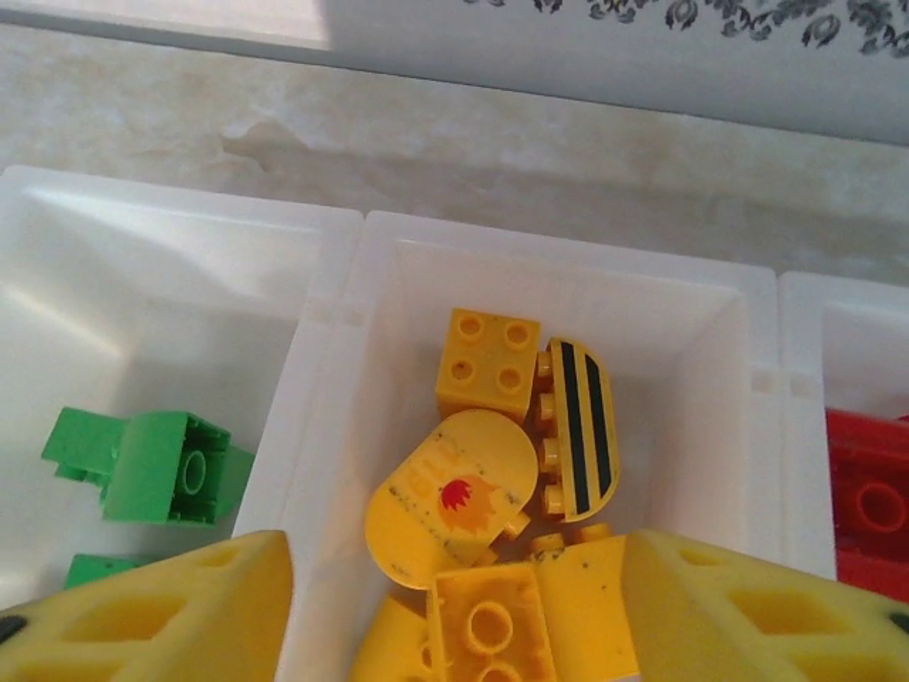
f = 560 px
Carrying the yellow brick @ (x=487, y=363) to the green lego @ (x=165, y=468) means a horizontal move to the left in the frame.
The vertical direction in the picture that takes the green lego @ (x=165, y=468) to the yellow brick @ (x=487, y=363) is up.
